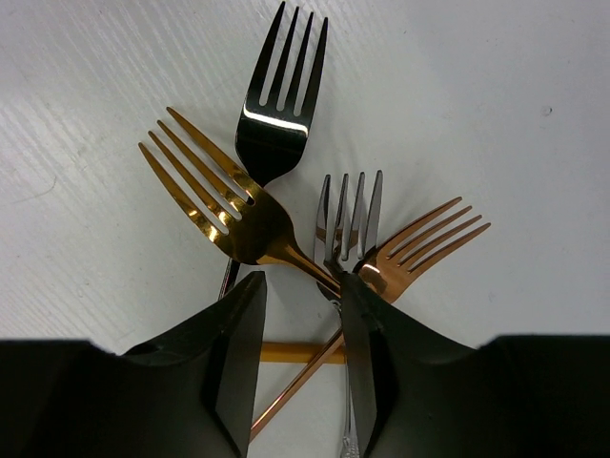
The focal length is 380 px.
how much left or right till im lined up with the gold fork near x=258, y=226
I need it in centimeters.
left: 1.5 centimeters
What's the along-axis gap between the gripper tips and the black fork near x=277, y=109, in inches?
1.4 inches
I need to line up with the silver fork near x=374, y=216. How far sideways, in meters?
right: 0.030 meters
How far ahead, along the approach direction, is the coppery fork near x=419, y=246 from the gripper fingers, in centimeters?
1.9 centimeters
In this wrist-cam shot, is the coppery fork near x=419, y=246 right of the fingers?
yep
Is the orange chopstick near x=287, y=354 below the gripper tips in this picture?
yep
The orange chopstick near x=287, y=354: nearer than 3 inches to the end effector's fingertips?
yep
